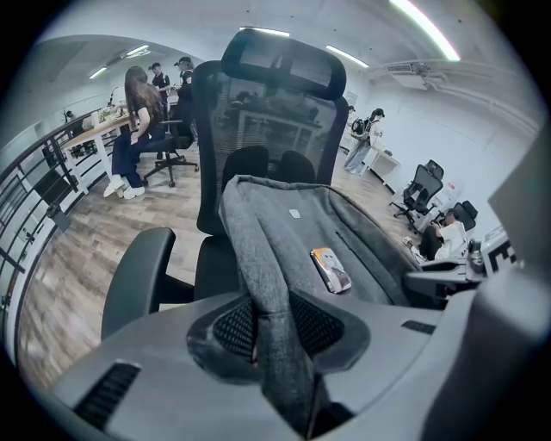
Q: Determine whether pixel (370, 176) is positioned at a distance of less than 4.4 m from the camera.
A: Yep.
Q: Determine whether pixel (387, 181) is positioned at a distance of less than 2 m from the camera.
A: Nope.
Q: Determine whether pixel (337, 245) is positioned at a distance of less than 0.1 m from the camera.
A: Nope.
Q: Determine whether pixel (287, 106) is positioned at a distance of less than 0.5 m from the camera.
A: Yep.
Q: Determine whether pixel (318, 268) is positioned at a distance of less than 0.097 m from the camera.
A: Nope.
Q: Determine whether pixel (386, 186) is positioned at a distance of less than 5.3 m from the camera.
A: Yep.
